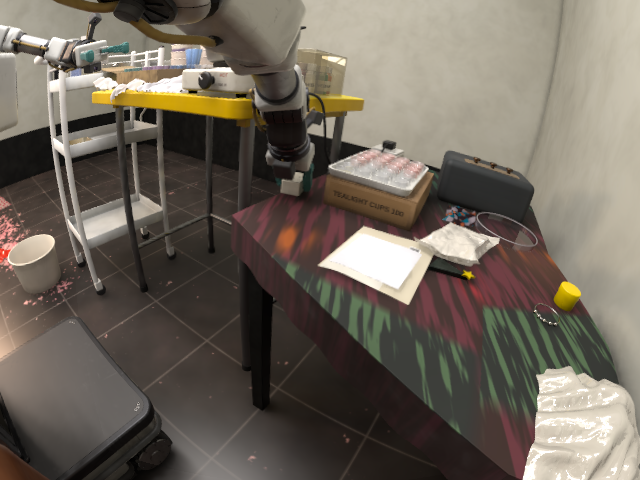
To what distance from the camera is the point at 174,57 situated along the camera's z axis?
0.839 meters

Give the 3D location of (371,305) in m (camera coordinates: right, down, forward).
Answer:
(0.058, 0.074, 0.343)

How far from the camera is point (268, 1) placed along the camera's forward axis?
0.510 feet

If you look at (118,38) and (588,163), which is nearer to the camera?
(588,163)

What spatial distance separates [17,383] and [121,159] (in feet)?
2.409

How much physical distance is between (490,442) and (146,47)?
3.819 m

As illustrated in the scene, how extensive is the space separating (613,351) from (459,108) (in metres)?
1.551

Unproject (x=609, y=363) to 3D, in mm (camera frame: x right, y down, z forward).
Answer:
(388, 166, 267)

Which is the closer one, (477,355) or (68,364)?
(477,355)

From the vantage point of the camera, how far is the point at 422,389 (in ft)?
0.810

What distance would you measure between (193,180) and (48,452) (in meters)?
2.126

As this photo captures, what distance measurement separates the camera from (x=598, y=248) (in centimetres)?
44.8

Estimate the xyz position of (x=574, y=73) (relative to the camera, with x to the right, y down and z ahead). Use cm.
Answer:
(96.5, -63.1, 78.5)

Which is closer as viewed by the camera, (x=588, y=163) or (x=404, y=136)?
(x=588, y=163)

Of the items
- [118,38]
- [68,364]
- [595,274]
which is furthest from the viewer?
[118,38]

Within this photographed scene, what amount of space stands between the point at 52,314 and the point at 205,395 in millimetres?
744

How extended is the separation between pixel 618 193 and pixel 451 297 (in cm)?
44.2

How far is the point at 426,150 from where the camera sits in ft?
5.592

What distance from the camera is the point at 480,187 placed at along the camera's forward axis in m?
0.627

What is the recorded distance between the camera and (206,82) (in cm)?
43.6

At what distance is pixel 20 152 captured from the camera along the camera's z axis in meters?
1.827

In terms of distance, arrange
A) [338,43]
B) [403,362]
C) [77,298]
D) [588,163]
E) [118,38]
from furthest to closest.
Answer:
[118,38] > [338,43] > [77,298] > [588,163] > [403,362]

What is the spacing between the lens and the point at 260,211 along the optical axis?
1.689ft
